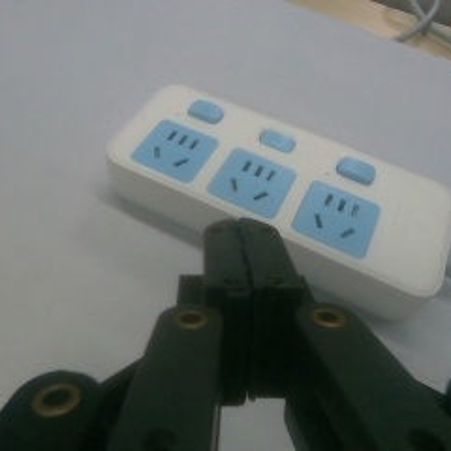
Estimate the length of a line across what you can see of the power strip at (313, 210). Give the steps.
True size ≈ 16.4 cm
Edges: (119, 133), (444, 263)
Apparent size = √((444 - 119)² + (263 - 133)²) = 350 px
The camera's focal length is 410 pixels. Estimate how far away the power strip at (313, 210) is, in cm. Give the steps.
Depth = focal length · true size / apparent size = 410 · 16.4 / 350 = 19.2 cm
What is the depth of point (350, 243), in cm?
17.9
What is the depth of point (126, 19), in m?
0.321
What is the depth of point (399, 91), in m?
0.293
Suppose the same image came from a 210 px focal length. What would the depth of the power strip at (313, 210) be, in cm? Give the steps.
Depth = focal length · true size / apparent size = 210 · 16.4 / 350 = 9.8 cm
